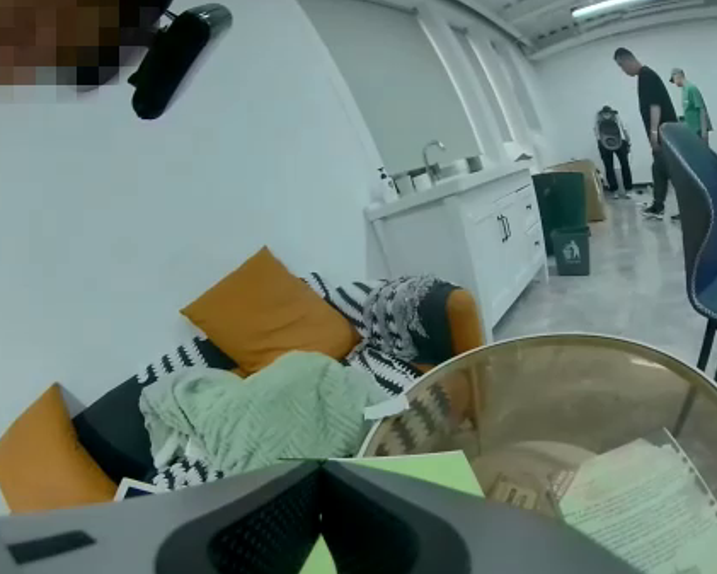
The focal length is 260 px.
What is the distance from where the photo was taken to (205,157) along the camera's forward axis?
0.875 meters

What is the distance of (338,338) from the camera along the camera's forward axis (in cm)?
83.7

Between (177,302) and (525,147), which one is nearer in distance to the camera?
(177,302)

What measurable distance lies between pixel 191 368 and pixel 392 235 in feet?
3.360

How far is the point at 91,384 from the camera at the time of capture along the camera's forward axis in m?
0.582

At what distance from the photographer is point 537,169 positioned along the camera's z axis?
9.528 feet

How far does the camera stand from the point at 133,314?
27.80 inches

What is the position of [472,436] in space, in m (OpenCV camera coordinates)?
(0.272, 0.330, 0.505)

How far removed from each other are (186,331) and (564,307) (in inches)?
73.10

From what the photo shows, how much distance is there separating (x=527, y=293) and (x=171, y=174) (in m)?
1.958

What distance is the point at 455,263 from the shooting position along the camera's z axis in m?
1.041

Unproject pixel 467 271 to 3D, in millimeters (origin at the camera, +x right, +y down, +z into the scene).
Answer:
(434, -69, 1013)

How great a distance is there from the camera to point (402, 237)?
3.960 feet

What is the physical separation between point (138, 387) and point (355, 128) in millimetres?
1512

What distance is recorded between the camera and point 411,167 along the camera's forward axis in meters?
1.754

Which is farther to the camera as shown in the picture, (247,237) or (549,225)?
(549,225)

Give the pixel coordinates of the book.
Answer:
(423, 476)

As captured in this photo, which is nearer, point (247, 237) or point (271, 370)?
point (271, 370)
